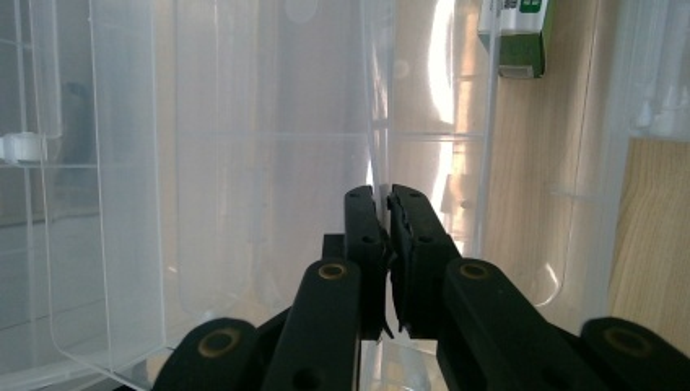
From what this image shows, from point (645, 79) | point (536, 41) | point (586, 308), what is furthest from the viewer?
point (586, 308)

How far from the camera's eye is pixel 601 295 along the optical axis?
0.752 feet

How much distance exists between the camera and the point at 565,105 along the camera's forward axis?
0.231 metres

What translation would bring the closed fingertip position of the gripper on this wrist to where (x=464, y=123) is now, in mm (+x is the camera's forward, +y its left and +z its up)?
(146, -78, 60)

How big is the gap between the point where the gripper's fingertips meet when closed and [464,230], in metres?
0.174

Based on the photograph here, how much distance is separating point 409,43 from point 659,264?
8.79 inches

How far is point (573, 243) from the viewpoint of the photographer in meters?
0.235

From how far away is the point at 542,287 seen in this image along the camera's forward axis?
24.6 centimetres

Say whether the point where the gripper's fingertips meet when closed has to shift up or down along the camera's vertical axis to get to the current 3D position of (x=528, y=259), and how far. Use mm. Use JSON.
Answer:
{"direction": "down", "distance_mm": 39}

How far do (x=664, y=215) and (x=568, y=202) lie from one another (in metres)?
0.050

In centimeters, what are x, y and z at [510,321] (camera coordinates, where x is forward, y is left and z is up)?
(5.7, -2.7, -2.1)

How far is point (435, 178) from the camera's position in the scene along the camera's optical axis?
272mm

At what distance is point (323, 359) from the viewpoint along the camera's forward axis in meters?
0.051

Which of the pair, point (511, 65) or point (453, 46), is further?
point (453, 46)

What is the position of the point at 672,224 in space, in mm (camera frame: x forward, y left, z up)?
(209, -195, -18)

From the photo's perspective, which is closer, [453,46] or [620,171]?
[620,171]

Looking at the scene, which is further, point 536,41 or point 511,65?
point 511,65

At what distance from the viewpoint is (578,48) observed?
225 millimetres

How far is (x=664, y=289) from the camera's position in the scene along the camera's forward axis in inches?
8.41

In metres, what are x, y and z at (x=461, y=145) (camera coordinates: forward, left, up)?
(0.262, -0.086, 0.036)

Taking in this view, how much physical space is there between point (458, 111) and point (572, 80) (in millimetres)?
73

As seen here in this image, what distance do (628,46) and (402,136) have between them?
0.151m

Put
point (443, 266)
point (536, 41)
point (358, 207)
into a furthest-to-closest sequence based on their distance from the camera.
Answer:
point (536, 41), point (358, 207), point (443, 266)

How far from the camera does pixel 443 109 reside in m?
0.266

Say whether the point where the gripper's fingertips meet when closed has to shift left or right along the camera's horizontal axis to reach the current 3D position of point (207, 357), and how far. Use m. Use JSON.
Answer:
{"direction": "left", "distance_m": 0.030}

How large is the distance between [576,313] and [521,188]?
92 mm

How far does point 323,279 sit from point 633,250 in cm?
23.8
